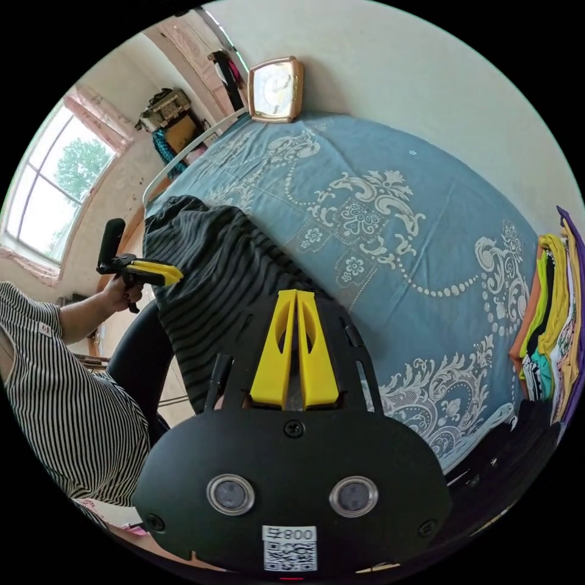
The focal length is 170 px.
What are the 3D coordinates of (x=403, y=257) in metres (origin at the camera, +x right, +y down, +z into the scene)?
(0.179, -0.066, 0.241)

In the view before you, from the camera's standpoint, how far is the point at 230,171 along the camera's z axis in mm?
440

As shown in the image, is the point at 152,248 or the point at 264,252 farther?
the point at 152,248

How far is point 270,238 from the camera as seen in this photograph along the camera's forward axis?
0.322 meters

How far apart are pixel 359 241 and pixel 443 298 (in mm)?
168

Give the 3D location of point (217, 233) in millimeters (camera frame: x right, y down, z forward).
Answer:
(-163, -137, 326)

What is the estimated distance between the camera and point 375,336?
226mm

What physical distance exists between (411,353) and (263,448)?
245 mm

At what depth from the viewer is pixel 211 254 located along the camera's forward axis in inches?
13.08

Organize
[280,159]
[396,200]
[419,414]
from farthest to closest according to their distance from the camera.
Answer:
1. [280,159]
2. [396,200]
3. [419,414]

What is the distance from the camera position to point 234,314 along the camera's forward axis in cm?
26.7

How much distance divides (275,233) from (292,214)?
5.2cm

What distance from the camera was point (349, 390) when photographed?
61mm

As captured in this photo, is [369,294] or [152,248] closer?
[369,294]

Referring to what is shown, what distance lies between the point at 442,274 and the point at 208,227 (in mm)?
455

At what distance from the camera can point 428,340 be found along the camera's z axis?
20.0cm

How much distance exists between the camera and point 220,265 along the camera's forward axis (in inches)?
11.47

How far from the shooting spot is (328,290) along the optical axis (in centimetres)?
26.2

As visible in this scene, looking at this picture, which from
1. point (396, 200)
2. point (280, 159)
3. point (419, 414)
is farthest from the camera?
point (280, 159)

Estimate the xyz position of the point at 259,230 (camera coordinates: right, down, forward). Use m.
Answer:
(-0.067, -0.130, 0.308)

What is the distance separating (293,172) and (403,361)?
456 mm

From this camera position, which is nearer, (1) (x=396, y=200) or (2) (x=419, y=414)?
(2) (x=419, y=414)

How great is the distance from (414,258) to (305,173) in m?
0.305
